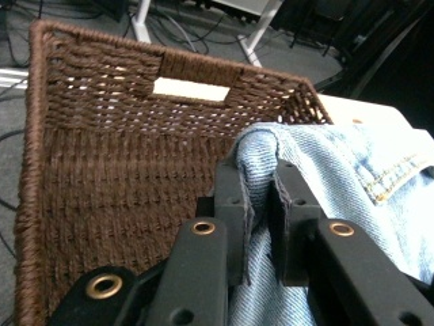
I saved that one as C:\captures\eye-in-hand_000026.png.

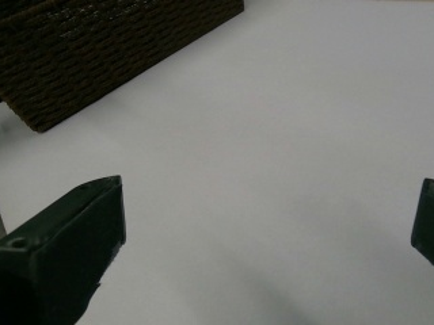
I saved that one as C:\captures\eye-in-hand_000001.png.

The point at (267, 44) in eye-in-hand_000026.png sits 2.22m from the camera.
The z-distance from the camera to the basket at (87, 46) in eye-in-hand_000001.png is 0.38m.
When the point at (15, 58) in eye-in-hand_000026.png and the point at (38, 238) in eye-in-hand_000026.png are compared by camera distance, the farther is the point at (15, 58) in eye-in-hand_000026.png.
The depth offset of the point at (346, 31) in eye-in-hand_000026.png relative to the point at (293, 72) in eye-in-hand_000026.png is 0.43m.
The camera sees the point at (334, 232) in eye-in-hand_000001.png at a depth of 0.18m.
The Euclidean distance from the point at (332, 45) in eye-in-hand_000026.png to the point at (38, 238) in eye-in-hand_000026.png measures 3.01m.
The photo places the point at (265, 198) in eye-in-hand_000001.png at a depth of 0.21m.
